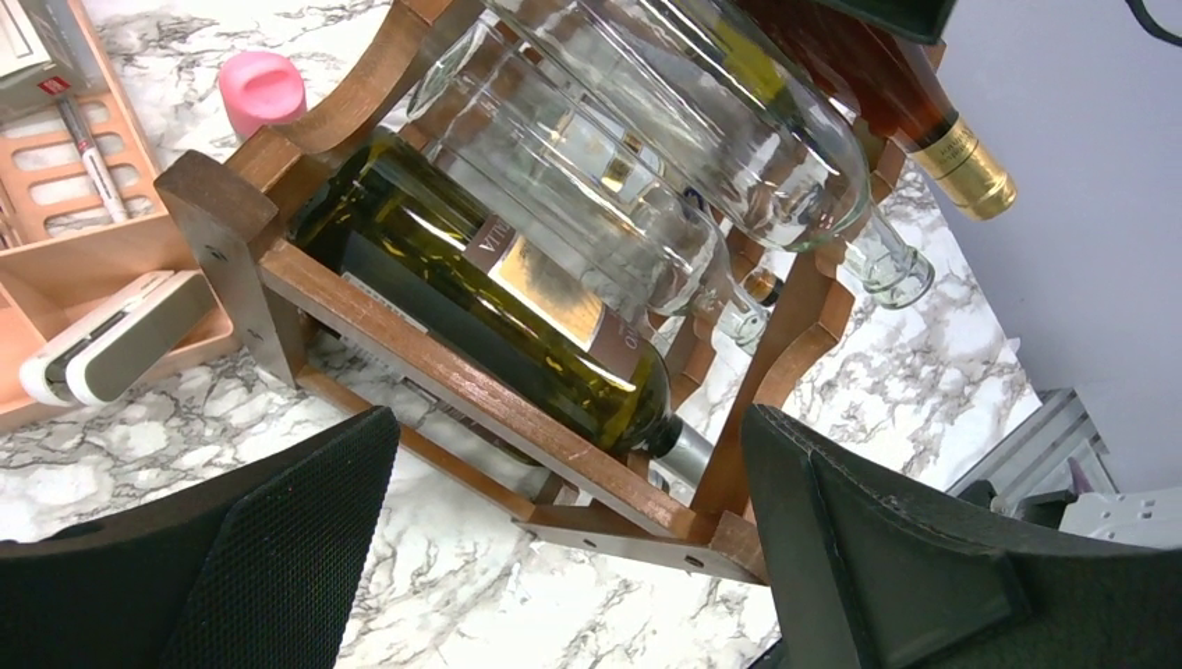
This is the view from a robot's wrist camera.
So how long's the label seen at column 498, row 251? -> ~10.0 cm
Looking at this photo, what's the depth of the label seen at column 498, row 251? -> ~27.9 cm
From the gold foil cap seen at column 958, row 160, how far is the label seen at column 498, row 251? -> ~25.1 cm
